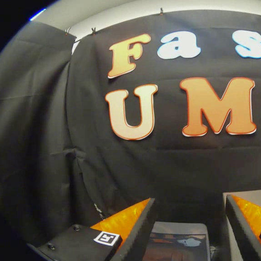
Seen from the camera, the point at (112,142) lies at a depth of 0.889 metres.
Seen from the camera, the point at (112,67) lies at a depth of 0.859 metres.
Seen from the camera, the point at (92,118) lies at a depth of 0.949 metres.
